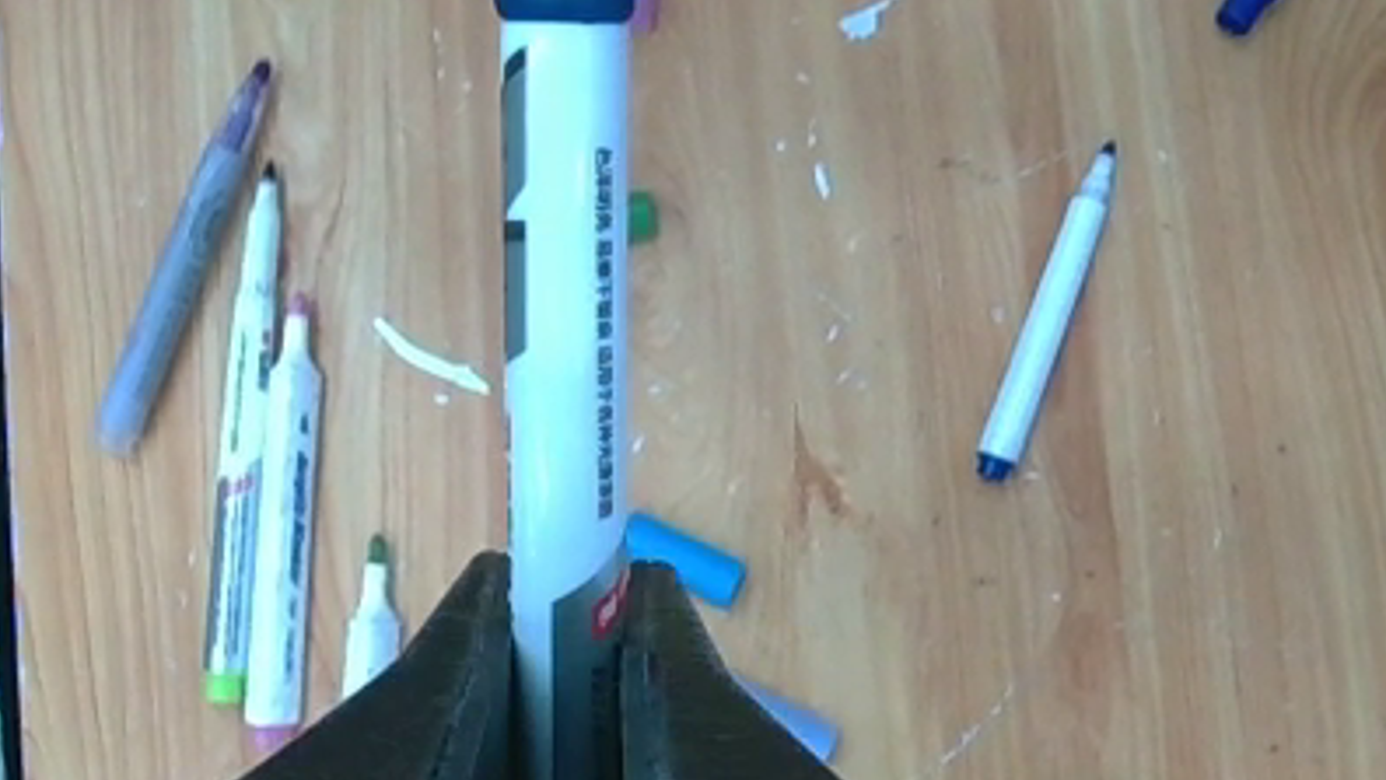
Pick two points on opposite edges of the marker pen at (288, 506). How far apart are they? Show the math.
Real size: about 10.5 cm
Edges: (272, 726), (304, 297)
Size in the image = sqrt((304 - 272)^2 + (726 - 297)^2) = 430 px
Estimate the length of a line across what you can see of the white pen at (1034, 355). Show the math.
Real size: about 8.6 cm
Edges: (991, 477), (1110, 144)
Size in the image = sqrt((1110 - 991)^2 + (477 - 144)^2) = 354 px
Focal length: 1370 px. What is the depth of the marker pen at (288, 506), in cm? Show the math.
Depth = focal length * real size / size in the image = 1370 * 10.5 / 430 = 33.5 cm
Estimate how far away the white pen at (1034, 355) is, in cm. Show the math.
Depth = focal length * real size / size in the image = 1370 * 8.6 / 354 = 33.3 cm
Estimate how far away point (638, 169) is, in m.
0.341
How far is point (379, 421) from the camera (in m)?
0.340
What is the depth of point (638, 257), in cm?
33.9
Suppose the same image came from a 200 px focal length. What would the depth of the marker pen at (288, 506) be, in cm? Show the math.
Depth = focal length * real size / size in the image = 200 * 10.5 / 430 = 4.9 cm
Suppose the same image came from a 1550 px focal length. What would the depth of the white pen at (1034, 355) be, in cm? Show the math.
Depth = focal length * real size / size in the image = 1550 * 8.6 / 354 = 37.7 cm
